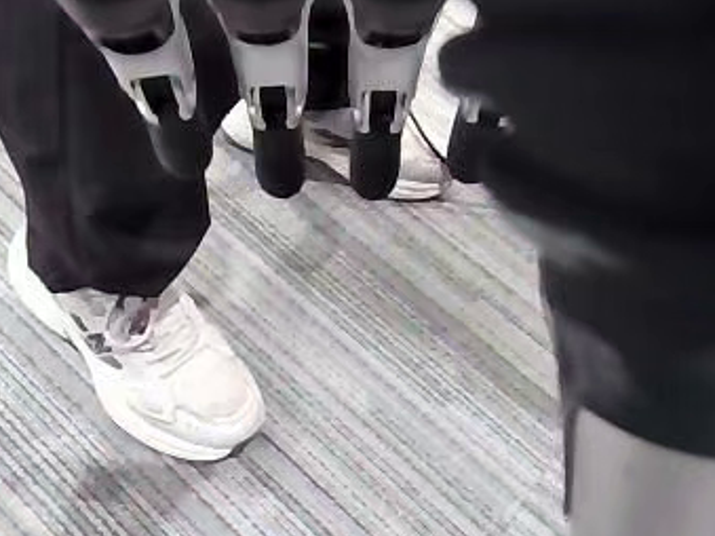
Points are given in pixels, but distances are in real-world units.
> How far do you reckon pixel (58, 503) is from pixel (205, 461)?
11.6 centimetres
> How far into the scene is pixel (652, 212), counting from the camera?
6.3 centimetres
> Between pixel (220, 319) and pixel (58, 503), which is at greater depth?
pixel (220, 319)
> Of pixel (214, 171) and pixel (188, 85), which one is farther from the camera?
pixel (214, 171)
